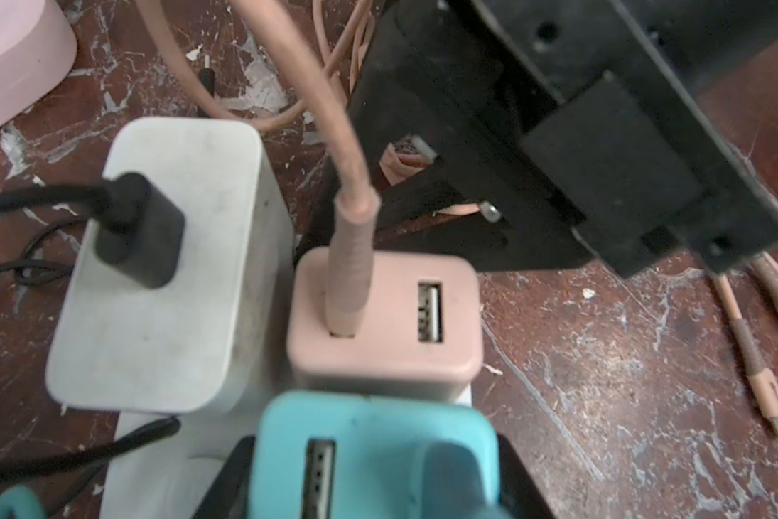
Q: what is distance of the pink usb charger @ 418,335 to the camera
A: 3.9in.
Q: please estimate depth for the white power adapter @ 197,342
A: 3.3in.
